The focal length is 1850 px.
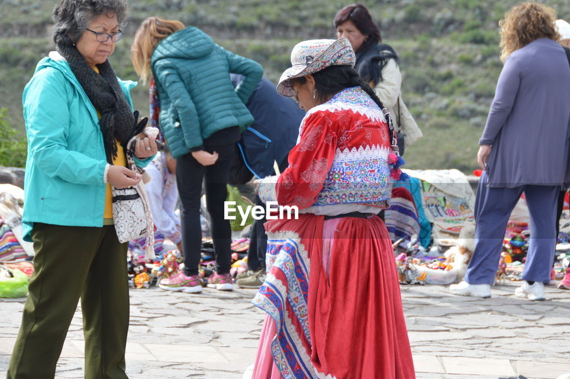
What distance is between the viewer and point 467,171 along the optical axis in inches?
3076

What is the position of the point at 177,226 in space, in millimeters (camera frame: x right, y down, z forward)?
(-1068, 369, 18520)

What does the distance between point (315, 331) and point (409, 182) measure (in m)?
1.87

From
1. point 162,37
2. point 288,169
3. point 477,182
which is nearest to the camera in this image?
point 288,169

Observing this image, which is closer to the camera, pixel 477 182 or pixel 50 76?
pixel 50 76

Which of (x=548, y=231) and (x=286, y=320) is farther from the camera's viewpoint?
(x=548, y=231)

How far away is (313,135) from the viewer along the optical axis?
701cm

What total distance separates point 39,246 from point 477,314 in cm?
647

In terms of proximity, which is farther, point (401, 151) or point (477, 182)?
point (477, 182)

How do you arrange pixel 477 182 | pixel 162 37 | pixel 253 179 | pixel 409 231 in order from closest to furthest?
pixel 409 231 < pixel 162 37 < pixel 253 179 < pixel 477 182

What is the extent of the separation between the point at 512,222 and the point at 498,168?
4.75m

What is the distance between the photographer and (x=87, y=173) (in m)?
7.19

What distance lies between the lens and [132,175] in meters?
7.50

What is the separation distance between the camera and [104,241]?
25.7ft

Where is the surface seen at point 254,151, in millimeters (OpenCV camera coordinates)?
(-236, -299, 14543)

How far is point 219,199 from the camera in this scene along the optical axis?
48.2 feet

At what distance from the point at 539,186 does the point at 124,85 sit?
6.48 meters

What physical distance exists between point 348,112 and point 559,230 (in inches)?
493

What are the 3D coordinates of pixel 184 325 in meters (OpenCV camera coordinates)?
(-0.67, 0.90, 12.35)

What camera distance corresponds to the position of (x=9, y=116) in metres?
27.0

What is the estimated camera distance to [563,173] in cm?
1416

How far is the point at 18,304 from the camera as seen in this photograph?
1372cm

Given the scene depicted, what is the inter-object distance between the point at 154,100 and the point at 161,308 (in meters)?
1.76
